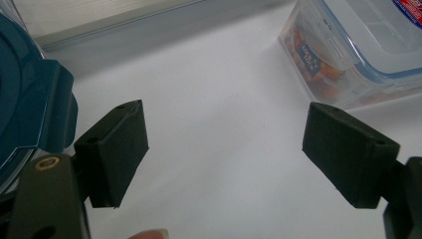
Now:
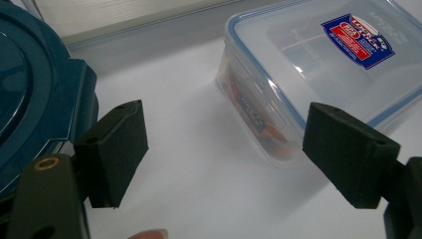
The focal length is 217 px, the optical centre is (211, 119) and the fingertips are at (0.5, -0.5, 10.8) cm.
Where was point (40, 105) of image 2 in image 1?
[7, 110]
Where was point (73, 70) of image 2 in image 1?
[44, 71]
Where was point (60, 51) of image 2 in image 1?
[31, 52]
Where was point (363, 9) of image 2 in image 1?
out of view
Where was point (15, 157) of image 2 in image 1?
out of view
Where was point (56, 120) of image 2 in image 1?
[25, 127]
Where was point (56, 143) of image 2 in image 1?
[25, 151]
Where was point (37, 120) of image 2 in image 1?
[4, 127]
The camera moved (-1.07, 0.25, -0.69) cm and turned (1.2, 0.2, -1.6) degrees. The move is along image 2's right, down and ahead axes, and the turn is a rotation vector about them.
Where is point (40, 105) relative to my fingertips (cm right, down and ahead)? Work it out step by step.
In image 1: (7, 110)
Lens distortion: small
Without the rotation = (7, 110) rotated by (-1.2, -0.2, 1.6) degrees = (6, 109)
Disparity in x = 6 − 40 = -34 px
Pixels from centre = 6 − 211 = -205 px
Depth = (focal length × move right − pixels from centre × move ahead) / disparity = (217 × (-1.07) − (-205) × (-0.69)) / (-34) = (-232.19 − 141.45) / (-34) = -373.64 / (-34) = 11.0 cm
Right of the camera ≈ -8.8 cm
Down from the camera ≈ -0.8 cm
Offset = (right, down, depth) − fingertips = (-8.8, -0.8, 11.0) − (0.5, -0.5, 10.8) = (-9.3, -0.3, 0.2) cm
Between the fingers? no
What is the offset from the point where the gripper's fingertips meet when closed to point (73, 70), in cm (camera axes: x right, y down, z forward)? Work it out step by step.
In image 1: (44, 71)
Lens distortion: small
Without the rotation = (44, 71) rotated by (-1.2, -0.2, 1.6) degrees = (45, 71)
Disparity in x = 45 − 73 = -28 px
Pixels from centre = 45 − 211 = -166 px
Depth = (focal length × move right − pixels from centre × move ahead) / disparity = (217 × (-1.07) − (-166) × (-0.69)) / (-28) = (-232.19 − 114.54) / (-28) = -346.73 / (-28) = 12.4 cm
Right of the camera ≈ -8.0 cm
Down from the camera ≈ -2.9 cm
Offset = (right, down, depth) − fingertips = (-8.0, -2.9, 12.4) − (0.5, -0.5, 10.8) = (-8.5, -2.4, 1.6) cm
Between the fingers? no
